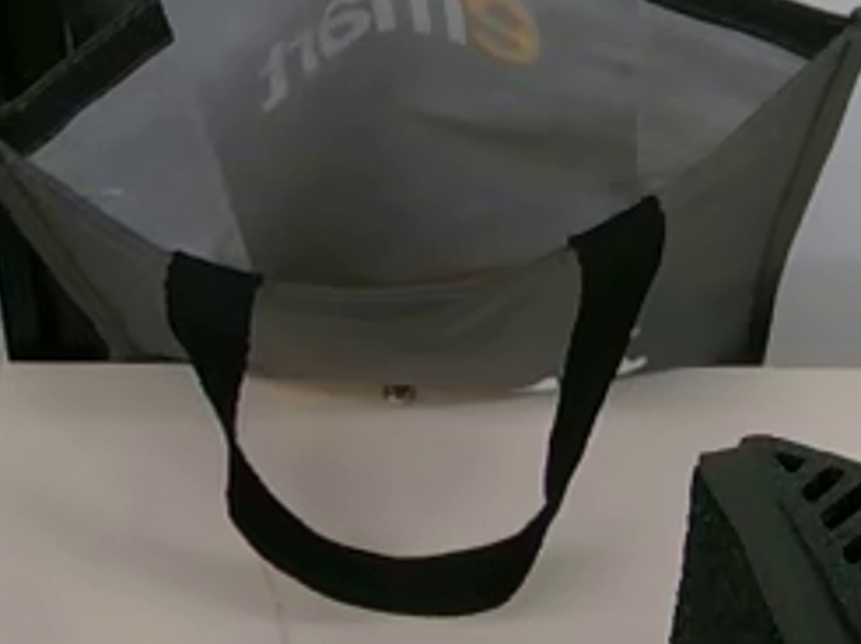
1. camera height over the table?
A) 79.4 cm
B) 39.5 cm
B
